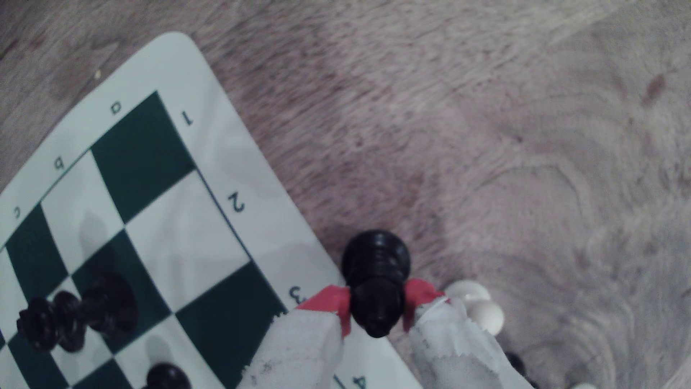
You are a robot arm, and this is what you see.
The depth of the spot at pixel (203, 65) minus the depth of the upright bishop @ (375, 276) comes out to 35 millimetres.
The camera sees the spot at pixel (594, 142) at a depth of 154 millimetres.
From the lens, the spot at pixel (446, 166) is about 151 millimetres away.
